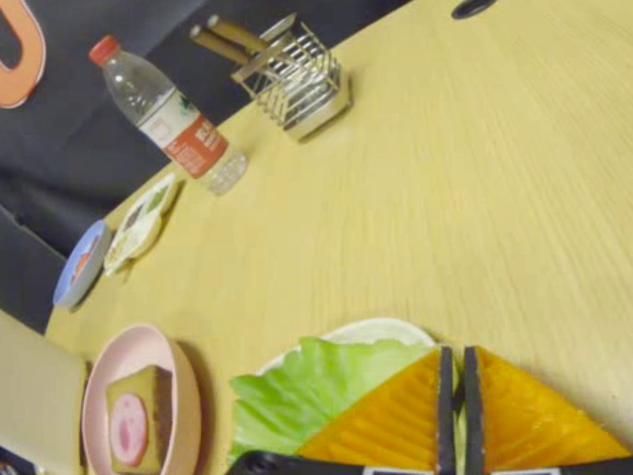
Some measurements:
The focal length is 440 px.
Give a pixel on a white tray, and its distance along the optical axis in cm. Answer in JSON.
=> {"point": [380, 329], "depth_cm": 21}
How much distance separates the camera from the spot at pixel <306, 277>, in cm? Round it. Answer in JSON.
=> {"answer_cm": 31}
